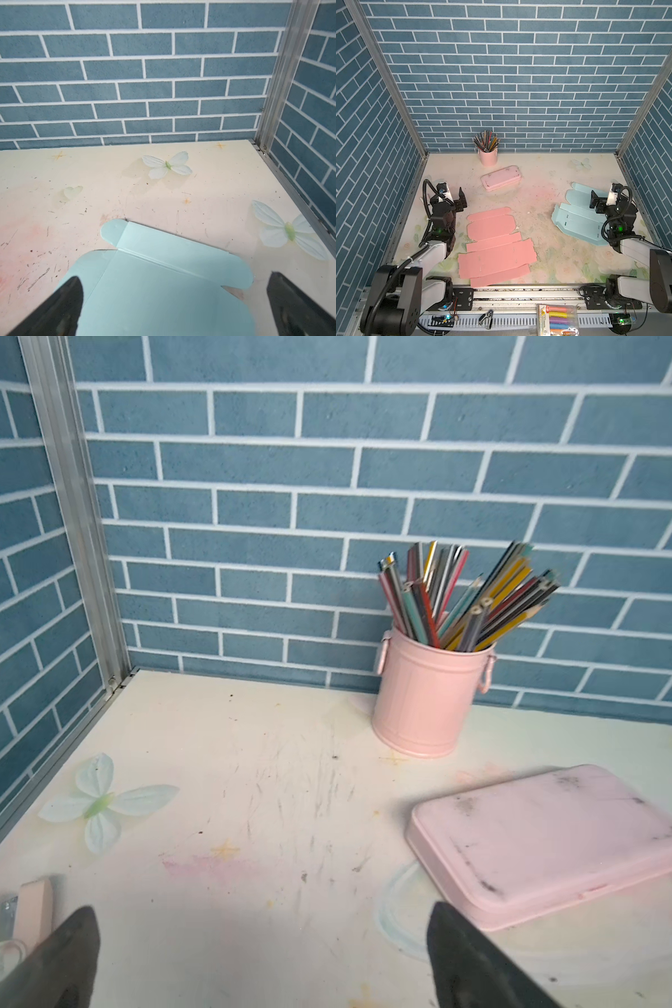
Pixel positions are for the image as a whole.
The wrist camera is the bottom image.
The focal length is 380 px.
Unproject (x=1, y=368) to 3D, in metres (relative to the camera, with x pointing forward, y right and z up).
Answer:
(0.317, -0.310, 0.266)

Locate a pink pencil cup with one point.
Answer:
[426,696]

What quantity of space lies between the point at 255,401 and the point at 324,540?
14.8 cm

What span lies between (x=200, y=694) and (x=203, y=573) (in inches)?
5.81

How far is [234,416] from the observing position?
1.323ft

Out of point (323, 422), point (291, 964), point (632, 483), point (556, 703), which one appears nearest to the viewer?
point (291, 964)

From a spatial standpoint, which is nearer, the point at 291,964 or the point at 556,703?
the point at 291,964

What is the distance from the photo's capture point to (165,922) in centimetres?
23.3

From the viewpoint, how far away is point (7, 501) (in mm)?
325

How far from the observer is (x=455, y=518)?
0.46 metres

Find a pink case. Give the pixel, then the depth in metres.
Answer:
(545, 842), 0.313 metres

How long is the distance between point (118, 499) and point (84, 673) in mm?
215

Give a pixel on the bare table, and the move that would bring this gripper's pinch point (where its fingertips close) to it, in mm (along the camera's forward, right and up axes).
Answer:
[261,771], offset (279, -57, -37)

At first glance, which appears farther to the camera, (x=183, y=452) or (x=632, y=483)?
(x=632, y=483)

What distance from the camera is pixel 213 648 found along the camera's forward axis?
20.71 inches

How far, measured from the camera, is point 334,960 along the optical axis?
23.8cm

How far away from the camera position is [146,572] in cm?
47.4

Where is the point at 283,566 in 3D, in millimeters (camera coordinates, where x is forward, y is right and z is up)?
(475, -69, 120)

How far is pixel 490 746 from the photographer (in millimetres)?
453

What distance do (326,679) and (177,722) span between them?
22.2 cm
